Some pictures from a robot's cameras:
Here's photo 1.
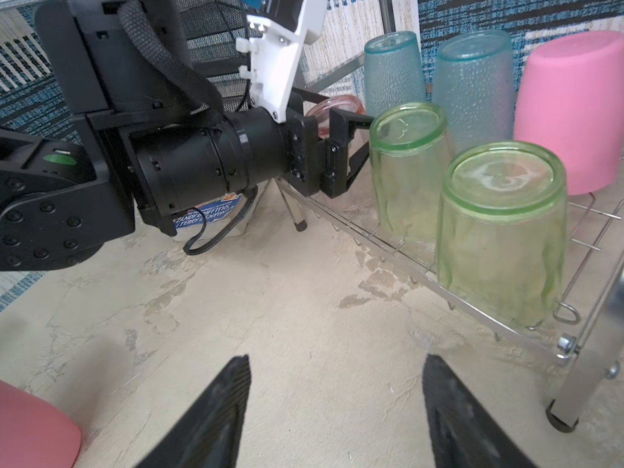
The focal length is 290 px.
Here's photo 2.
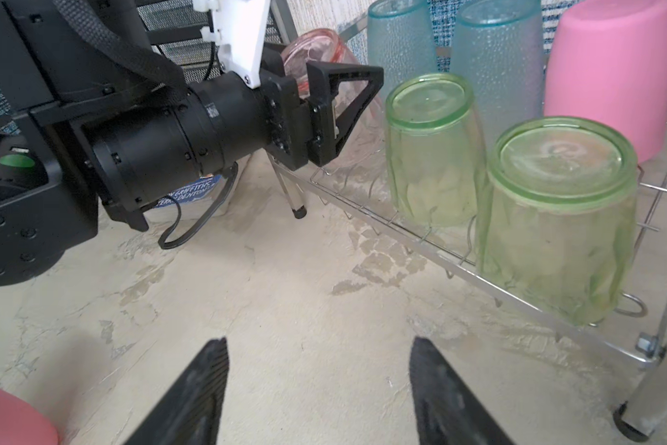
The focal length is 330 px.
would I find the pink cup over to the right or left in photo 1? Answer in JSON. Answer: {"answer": "right"}
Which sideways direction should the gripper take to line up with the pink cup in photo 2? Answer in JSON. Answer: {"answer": "right"}
